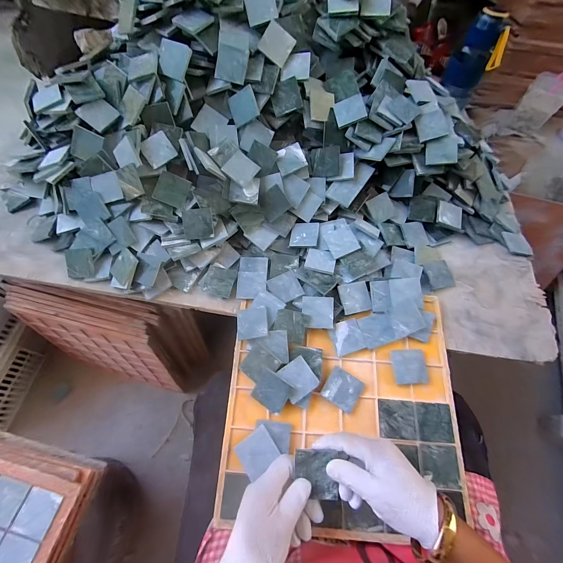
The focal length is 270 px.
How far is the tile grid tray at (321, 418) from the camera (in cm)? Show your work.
Edges: (219, 468), (464, 468)
Actual size ≈ 35.4 cm
Apparent size = 464 − 219 = 245 px
Depth = focal length × actual size / apparent size = 270 × 35.4 / 245 = 39.0 cm
